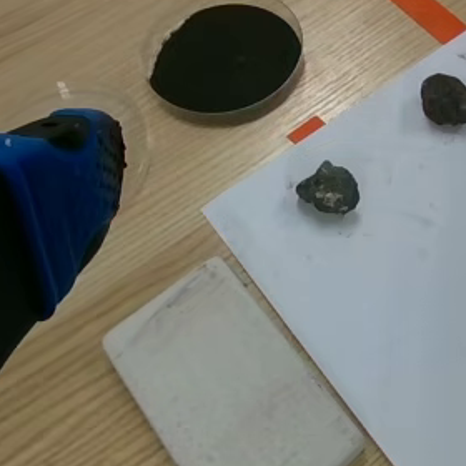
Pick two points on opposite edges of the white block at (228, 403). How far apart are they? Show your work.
Real size ≈ 6.2 cm
Opposite edges: (166, 448), (298, 353)
Apparent size = √((298 − 166)² + (448 − 353)²) = 163 px
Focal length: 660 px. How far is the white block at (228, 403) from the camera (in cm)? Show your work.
Depth = focal length × real size ÷ apparent size = 660 × 6.2 ÷ 163 = 25.1 cm
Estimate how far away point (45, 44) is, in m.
0.38
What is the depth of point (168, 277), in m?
0.30
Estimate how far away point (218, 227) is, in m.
0.31
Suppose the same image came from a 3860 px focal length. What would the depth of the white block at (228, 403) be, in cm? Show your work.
Depth = focal length × real size ÷ apparent size = 3860 × 6.2 ÷ 163 = 146.8 cm
